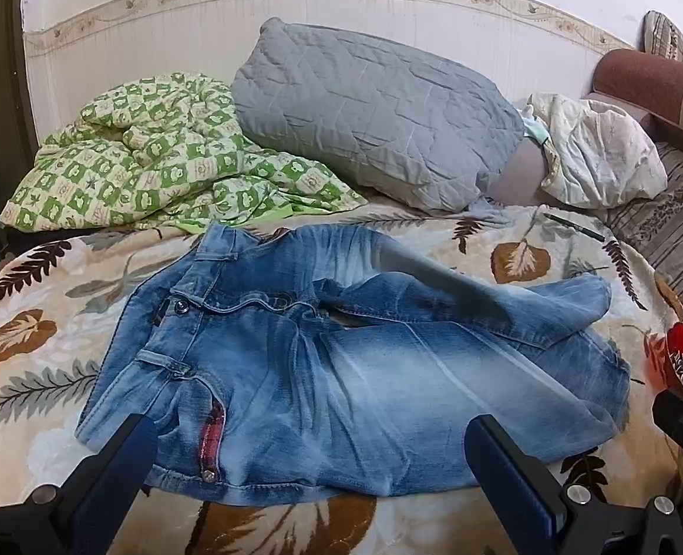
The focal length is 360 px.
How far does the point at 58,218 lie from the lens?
0.467 m

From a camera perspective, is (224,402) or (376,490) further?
(224,402)

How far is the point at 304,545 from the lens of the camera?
0.190 metres

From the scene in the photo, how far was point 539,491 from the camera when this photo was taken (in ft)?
0.215

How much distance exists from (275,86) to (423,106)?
28.6cm

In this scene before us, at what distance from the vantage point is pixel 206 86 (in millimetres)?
648

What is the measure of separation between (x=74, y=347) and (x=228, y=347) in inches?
7.18

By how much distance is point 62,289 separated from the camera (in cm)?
39.2

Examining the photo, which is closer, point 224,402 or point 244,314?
point 224,402

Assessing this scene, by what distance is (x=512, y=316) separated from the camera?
30.3 centimetres

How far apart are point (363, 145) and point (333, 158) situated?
0.197 ft

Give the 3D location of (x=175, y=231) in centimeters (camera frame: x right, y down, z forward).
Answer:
(-25.3, -7.5, 51.5)

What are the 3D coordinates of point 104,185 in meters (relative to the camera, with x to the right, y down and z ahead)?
(-0.391, -0.165, 0.501)

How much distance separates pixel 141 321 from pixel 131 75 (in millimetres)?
909

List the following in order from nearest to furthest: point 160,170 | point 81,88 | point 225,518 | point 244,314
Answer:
point 225,518 < point 244,314 < point 160,170 < point 81,88

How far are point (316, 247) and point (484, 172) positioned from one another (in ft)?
1.268

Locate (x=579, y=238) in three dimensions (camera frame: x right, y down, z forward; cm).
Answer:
(48.9, -9.2, 62.4)

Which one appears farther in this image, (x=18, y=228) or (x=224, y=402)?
(x=18, y=228)

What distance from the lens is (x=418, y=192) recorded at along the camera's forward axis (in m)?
0.613

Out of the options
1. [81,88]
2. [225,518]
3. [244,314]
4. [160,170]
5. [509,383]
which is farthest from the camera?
[81,88]

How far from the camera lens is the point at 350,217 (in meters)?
0.609

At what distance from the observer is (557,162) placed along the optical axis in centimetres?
70.9

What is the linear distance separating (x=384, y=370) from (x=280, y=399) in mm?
86
